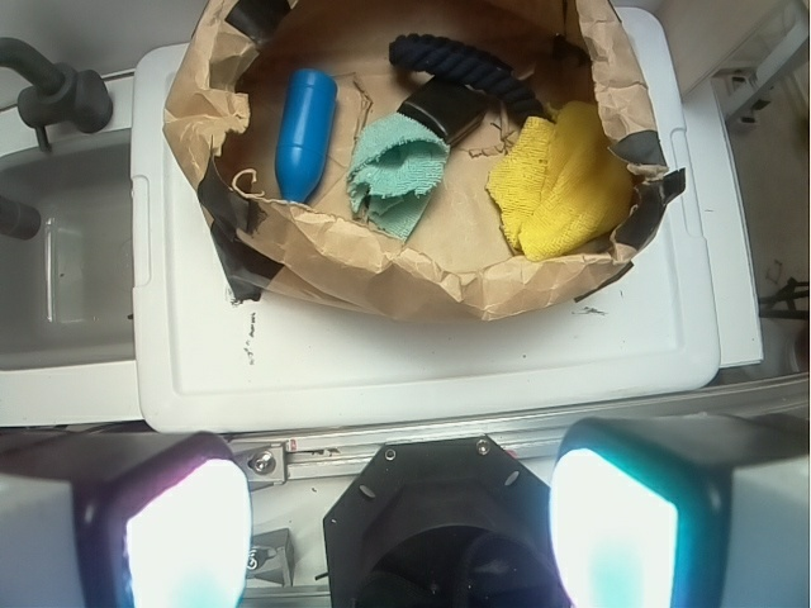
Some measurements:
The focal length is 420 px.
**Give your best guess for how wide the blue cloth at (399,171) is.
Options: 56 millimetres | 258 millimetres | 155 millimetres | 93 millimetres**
56 millimetres

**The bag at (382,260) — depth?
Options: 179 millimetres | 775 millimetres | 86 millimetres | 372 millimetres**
179 millimetres

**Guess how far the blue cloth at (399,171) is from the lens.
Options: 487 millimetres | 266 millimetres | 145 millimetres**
266 millimetres

